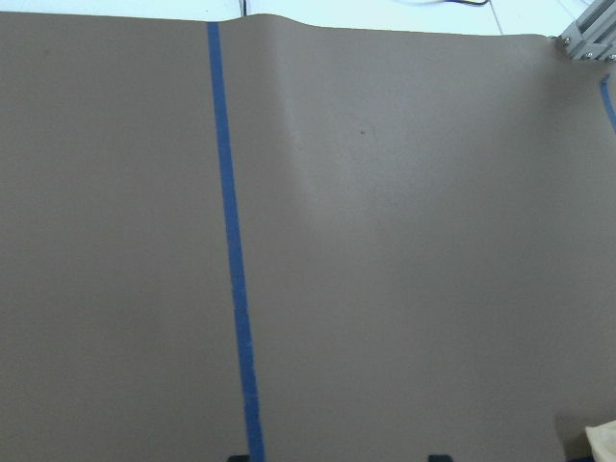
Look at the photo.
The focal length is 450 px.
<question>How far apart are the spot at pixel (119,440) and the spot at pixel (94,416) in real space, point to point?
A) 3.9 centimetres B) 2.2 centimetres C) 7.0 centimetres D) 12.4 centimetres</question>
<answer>B</answer>
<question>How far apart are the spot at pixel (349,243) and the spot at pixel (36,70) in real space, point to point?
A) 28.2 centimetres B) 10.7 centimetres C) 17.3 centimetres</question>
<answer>A</answer>
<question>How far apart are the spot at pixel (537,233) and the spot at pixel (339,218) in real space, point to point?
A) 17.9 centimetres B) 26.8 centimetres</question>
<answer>A</answer>
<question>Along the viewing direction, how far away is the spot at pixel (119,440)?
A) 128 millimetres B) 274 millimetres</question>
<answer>B</answer>
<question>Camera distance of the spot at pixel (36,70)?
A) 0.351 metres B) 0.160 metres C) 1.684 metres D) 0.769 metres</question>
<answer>A</answer>
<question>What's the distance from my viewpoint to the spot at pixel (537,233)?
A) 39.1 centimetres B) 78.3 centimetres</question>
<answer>A</answer>
